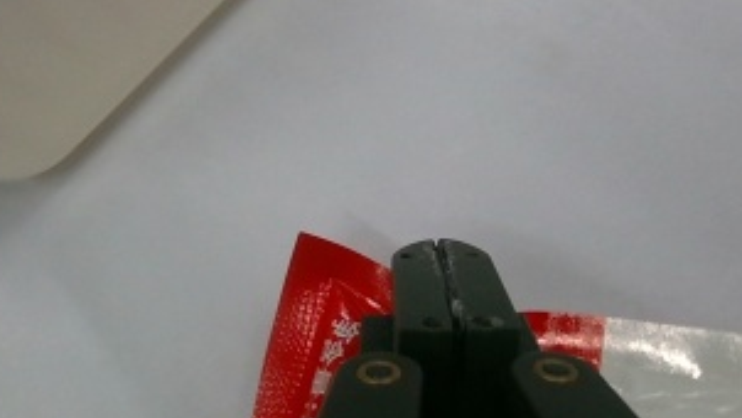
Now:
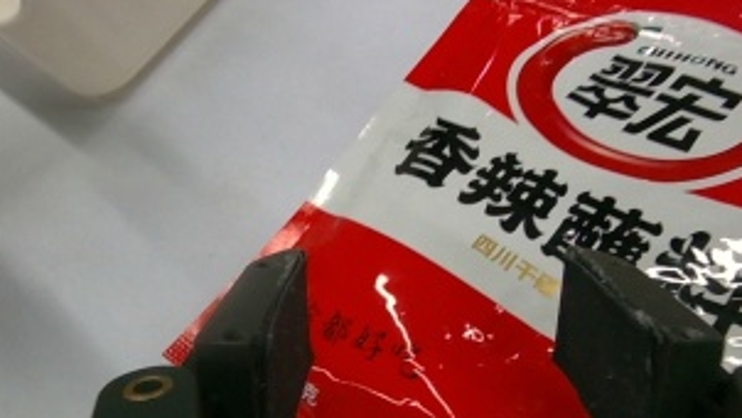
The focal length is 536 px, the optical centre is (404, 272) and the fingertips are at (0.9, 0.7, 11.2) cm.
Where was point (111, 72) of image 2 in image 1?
[43, 148]
